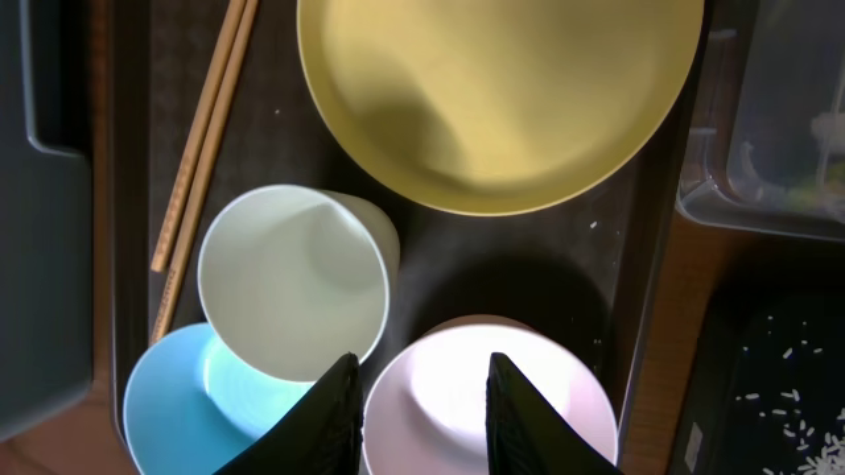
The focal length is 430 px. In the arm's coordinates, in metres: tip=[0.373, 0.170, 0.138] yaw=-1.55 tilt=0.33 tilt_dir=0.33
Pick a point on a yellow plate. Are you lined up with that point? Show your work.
Yellow plate: at (491, 99)
Where the gripper would land: (447, 269)
Gap right in the picture ≈ 0.023 m
Gap up in the picture ≈ 0.091 m
Picture right, in the arm's axes = (cos(yaw), sin(yaw)) = (cos(-1.55), sin(-1.55)) = (0.021, -1.000)
Picture up, in the arm's axes = (-sin(yaw), cos(yaw)) = (1.000, 0.021)
Move = gap right · picture right + gap up · picture up = 0.023 · (0.021, -1.000) + 0.091 · (1.000, 0.021) = (0.091, -0.021) m
Target = tip + move = (0.373, 0.170) + (0.091, -0.021) = (0.464, 0.149) m
Length of the move = √(0.091² + (-0.021)²) = 0.093 m
Lined up (within 0.02 m)? 0.093 ≥ 0.02, so no
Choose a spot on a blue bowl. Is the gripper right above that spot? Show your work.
Blue bowl: at (203, 403)
Where the gripper would land: (447, 269)
Gap right in the picture ≈ -0.148 m
Gap up in the picture ≈ -0.087 m
Picture right, in the arm's axes = (cos(yaw), sin(yaw)) = (cos(-1.55), sin(-1.55)) = (0.021, -1.000)
Picture up, in the arm's axes = (-sin(yaw), cos(yaw)) = (1.000, 0.021)
Move = gap right · picture right + gap up · picture up = -0.148 · (0.021, -1.000) + (-0.087) · (1.000, 0.021) = (-0.090, 0.146) m
Target = tip + move = (0.373, 0.170) + (-0.090, 0.146) = (0.283, 0.316) m
Length of the move = √((-0.090)² + 0.146²) = 0.172 m
Lined up (within 0.02 m)? 0.172 ≥ 0.02, so no
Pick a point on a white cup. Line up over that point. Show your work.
White cup: at (297, 269)
Where the gripper would land: (447, 269)
Gap right in the picture ≈ -0.079 m
Gap up in the picture ≈ 0.001 m
Picture right, in the arm's axes = (cos(yaw), sin(yaw)) = (cos(-1.55), sin(-1.55)) = (0.021, -1.000)
Picture up, in the arm's axes = (-sin(yaw), cos(yaw)) = (1.000, 0.021)
Move = gap right · picture right + gap up · picture up = -0.079 · (0.021, -1.000) + 0.001 · (1.000, 0.021) = (-0.001, 0.079) m
Target = tip + move = (0.373, 0.170) + (-0.001, 0.079) = (0.372, 0.249) m
Length of the move = √((-0.001)² + 0.079²) = 0.079 m
Lined up already (within 0.02 m)? 0.079 ≥ 0.02, so no
